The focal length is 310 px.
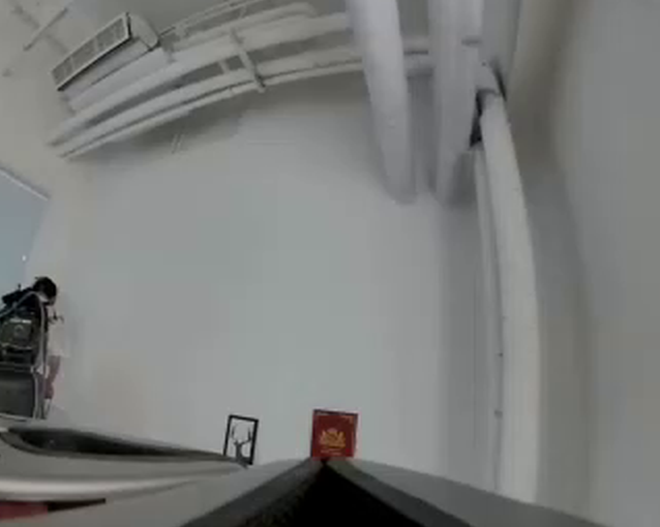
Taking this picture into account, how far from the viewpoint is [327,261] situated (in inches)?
55.53

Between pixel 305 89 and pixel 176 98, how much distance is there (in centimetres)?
81.4

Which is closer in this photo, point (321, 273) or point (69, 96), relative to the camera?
point (321, 273)

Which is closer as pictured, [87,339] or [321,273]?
[321,273]

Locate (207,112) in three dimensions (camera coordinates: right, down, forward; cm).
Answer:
(-90.5, -115.2, 219.3)

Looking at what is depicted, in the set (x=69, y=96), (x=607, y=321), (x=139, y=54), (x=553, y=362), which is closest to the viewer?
(x=607, y=321)

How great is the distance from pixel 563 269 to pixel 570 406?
15.62 inches

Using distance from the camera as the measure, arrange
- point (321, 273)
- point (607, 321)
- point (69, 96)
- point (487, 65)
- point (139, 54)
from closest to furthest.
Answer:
point (607, 321), point (487, 65), point (321, 273), point (139, 54), point (69, 96)

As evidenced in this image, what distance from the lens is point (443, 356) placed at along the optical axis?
111.4 centimetres

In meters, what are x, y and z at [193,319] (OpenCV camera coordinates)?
(-0.710, 0.278, 1.521)

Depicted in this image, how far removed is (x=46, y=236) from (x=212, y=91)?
176.4 centimetres

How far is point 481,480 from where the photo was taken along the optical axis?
0.889 metres

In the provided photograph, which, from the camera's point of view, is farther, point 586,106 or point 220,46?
point 220,46

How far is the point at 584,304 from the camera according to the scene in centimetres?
67.4

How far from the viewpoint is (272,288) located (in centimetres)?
144.5

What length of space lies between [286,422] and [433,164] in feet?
4.257

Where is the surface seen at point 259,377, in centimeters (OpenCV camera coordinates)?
(-31.4, 49.9, 129.7)

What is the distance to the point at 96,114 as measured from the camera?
187.8 cm

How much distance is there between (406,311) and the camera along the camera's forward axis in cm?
122.4

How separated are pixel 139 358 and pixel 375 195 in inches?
60.75

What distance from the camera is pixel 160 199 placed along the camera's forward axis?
197.0 centimetres

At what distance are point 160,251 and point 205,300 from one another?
0.540 metres

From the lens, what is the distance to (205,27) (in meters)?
1.571
